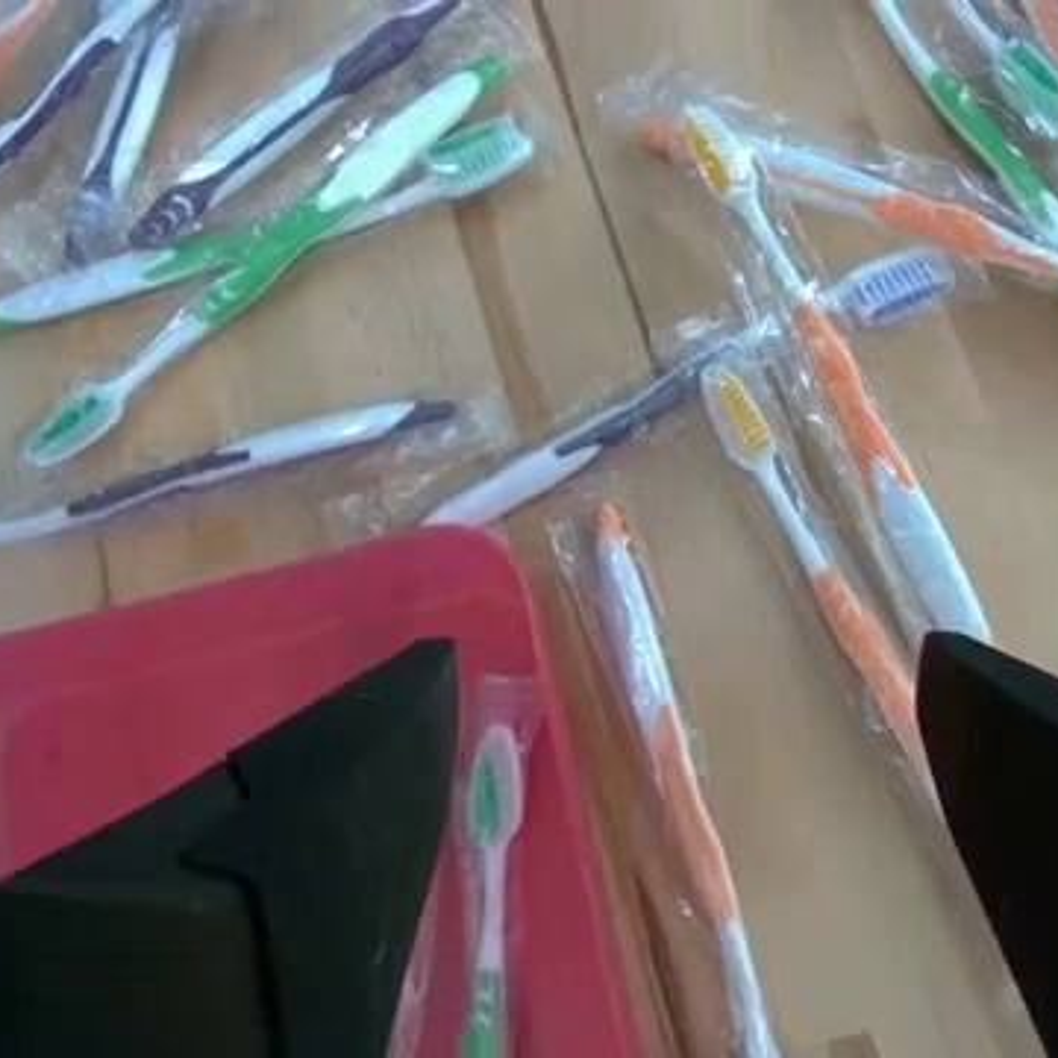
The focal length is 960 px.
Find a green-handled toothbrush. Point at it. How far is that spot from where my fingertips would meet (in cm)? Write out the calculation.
Where the fingertips would meet: at (710, 687), depth ≈ 10.9 cm
Green-handled toothbrush: at (362, 177), depth ≈ 28.3 cm
Forward = object depth − fingertip depth = 28.3 − 10.9 = 17.4 cm
Right of the fingertips ≈ -8.6 cm
Down from the fingertips ≈ -12.1 cm
Total distance = √(forward² + right² + down²) = √(17.4² + (-8.6)² + (-12.1)²) = 22.9 cm
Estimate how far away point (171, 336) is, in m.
0.288
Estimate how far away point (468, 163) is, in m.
0.283
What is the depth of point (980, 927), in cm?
25.2
